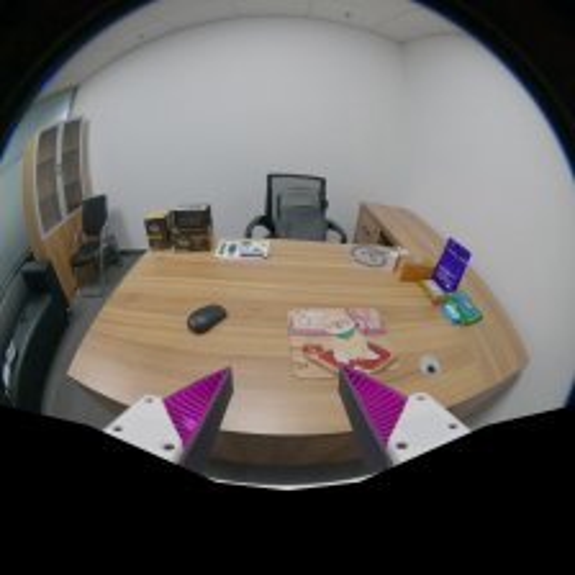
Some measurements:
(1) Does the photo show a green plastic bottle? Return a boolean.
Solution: False
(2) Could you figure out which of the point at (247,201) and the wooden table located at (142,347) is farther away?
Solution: point at (247,201)
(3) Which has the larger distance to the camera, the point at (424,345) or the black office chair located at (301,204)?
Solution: black office chair located at (301,204)
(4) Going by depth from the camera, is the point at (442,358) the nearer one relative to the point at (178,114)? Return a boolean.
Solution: True
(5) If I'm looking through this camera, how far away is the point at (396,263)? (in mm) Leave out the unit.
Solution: 767
